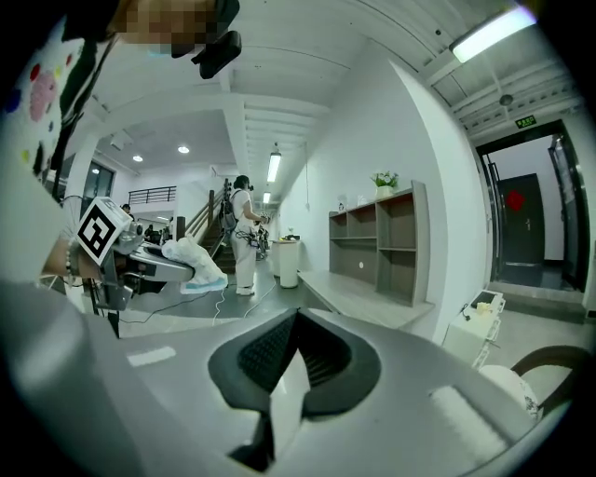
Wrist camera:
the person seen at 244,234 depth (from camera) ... 71.6 in
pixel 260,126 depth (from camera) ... 77.3 in
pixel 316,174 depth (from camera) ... 78.1 in
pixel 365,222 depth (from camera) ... 41.9 in
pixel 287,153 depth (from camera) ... 107.0 in
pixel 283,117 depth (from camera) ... 71.8 in
